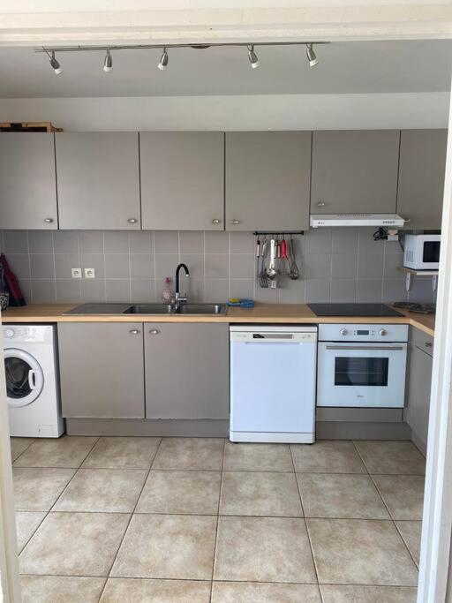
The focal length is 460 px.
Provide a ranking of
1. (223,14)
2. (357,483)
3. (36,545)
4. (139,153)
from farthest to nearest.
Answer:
(139,153), (357,483), (36,545), (223,14)

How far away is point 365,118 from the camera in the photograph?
3426mm

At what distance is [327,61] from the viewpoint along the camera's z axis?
2.74 metres

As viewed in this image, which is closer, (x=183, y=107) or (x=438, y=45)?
(x=438, y=45)

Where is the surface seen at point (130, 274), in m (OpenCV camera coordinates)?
(-0.75, -0.21, 3.61)

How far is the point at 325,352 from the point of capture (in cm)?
308

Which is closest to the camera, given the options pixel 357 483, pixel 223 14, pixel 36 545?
pixel 223 14

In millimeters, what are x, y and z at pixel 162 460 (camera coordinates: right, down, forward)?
(-404, 1018, 2949)

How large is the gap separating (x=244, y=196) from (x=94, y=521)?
7.16 feet

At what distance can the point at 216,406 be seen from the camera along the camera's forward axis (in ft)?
10.4

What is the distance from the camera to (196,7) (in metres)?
1.31

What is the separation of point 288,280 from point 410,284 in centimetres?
93

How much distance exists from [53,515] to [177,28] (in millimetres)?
2299

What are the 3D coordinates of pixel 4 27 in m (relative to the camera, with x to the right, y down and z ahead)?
(-0.64, -0.79, 1.32)

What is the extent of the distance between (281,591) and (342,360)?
1550 millimetres

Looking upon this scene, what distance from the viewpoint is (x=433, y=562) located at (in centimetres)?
147

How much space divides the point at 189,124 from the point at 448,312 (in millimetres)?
2666

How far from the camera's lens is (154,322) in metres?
3.11

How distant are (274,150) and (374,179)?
71cm

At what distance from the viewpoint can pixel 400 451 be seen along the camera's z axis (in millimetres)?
3072

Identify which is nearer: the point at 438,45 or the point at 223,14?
the point at 223,14

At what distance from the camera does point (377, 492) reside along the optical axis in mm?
2596

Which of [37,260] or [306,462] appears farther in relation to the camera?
[37,260]
